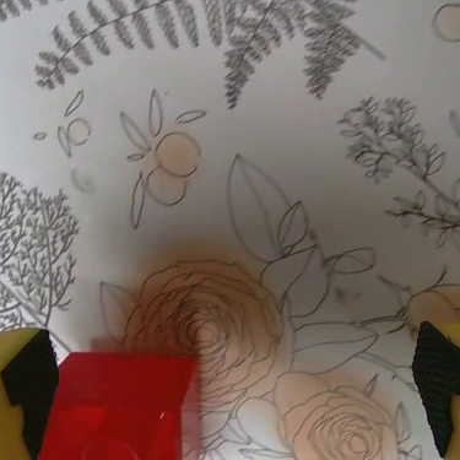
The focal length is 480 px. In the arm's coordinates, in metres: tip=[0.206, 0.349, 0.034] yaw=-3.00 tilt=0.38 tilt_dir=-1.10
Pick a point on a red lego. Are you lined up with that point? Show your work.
Red lego: at (123, 405)
Going straight down, the gripper lands at: (245, 307)
Gap right in the picture ≈ -0.023 m
Gap up in the picture ≈ -0.015 m
Picture right, in the arm's axes = (cos(yaw), sin(yaw)) = (cos(-3.00), sin(-3.00)) = (-0.990, -0.141)
Picture up, in the arm's axes = (-sin(yaw), cos(yaw)) = (0.141, -0.990)
Move = gap right × picture right + gap up × picture up = -0.023 × (-0.990, -0.141) + (-0.015) × (0.141, -0.990) = (0.021, 0.018) m
New position = tip + move = (0.206, 0.349) + (0.021, 0.018) = (0.227, 0.367) m
Length of the move = √(0.021² + 0.018²) = 0.028 m
Lined up (within 0.02 m)? 0.028 ≥ 0.02, so no
